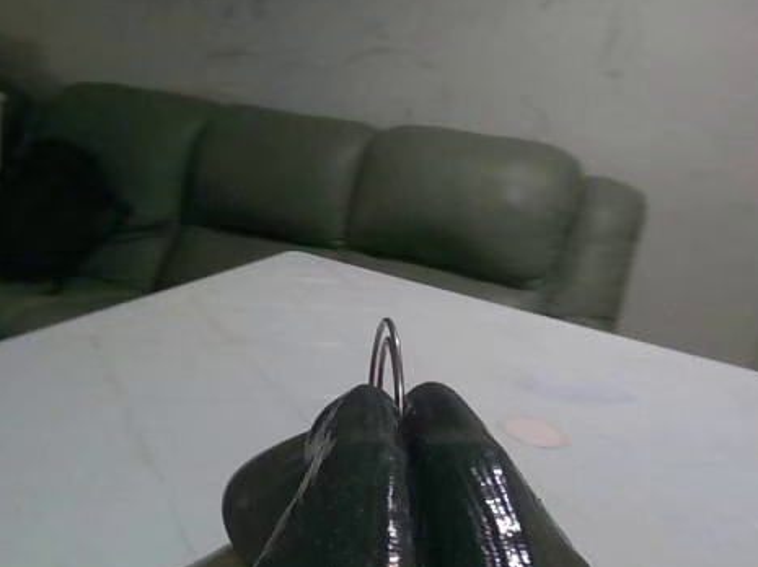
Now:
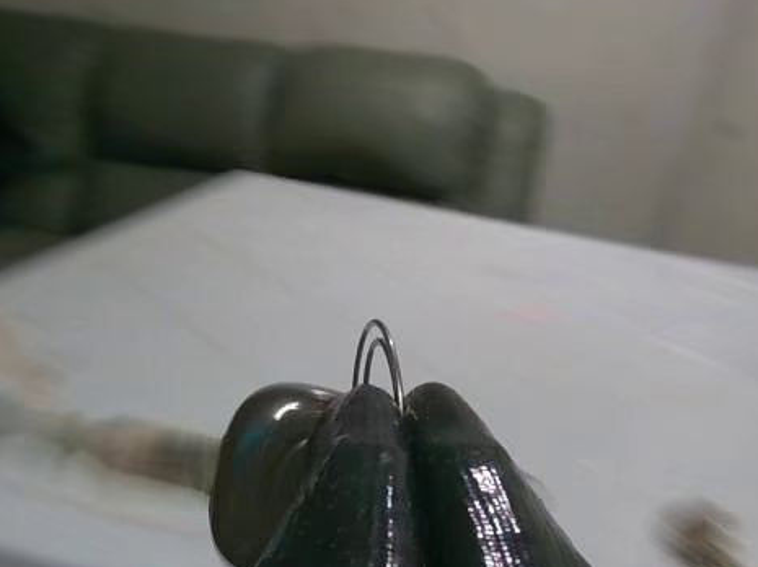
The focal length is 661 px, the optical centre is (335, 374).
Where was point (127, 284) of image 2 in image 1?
[91, 364]
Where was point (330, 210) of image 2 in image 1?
[370, 294]
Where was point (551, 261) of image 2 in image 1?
[611, 367]
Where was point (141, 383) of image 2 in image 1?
[23, 487]
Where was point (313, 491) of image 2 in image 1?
on the gripper
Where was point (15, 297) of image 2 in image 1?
out of view
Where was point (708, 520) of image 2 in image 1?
out of view
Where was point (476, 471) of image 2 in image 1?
on the gripper
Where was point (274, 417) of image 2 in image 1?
moved
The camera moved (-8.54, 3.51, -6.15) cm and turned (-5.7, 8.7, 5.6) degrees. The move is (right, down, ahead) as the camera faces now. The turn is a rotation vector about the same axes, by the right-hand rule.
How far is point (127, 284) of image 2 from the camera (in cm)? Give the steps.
Same point in image 1: (91, 364)
Lens distortion: small
Without the rotation = (91, 364) rotated by (5.7, -8.7, -5.6) degrees = (-35, 326)
Shift in x = -35 - 127 = -162 px
Pixels from centre = -35 - 335 = -370 px
Depth = (focal length · move right - pixels from centre · move ahead) / shift = (661 · (-8.54) - (-370) · (-6.15)) / (-162) = (-5644.94 - 2275.5) / (-162) = -7920.44 / (-162) = 48.9 cm
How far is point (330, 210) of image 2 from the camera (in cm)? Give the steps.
Same point in image 1: (370, 294)
Lens distortion: small
Without the rotation = (370, 294) rotated by (5.7, -8.7, -5.6) degrees = (258, 228)
Shift in x = 258 - 330 = -72 px
Pixels from centre = 258 - 335 = -77 px
Depth = (focal length · move right - pixels from centre · move ahead) / shift = (661 · (-8.54) - (-77) · (-6.15)) / (-72) = (-5644.94 - 473.55) / (-72) = -6118.49 / (-72) = 85.0 cm
